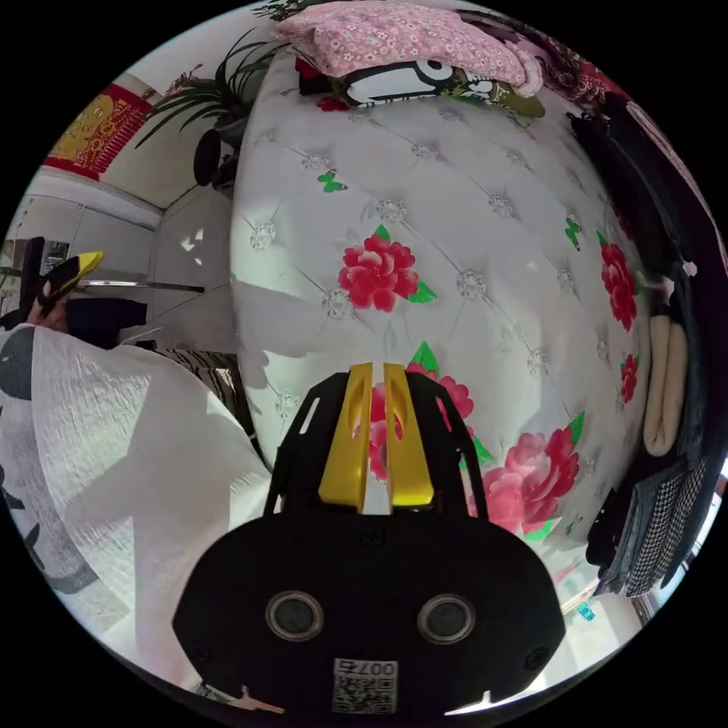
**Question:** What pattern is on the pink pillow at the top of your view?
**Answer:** It has a print of small flowers.

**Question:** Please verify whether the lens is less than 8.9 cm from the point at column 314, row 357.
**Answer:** no

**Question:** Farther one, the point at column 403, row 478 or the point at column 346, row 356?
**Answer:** the point at column 346, row 356

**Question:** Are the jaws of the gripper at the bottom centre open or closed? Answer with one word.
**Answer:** Closed

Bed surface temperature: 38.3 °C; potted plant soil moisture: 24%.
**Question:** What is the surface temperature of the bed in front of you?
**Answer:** The surface temperature of the bed is 38.3 °C.

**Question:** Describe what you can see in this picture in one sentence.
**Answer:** A black and yellow gripper is held over a bed with a white floral cover, with pillows at the far end, folded clothes along the right side, and a plant and a red wall hanging to the left.

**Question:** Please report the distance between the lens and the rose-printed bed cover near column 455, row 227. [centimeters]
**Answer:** 16.7 cm

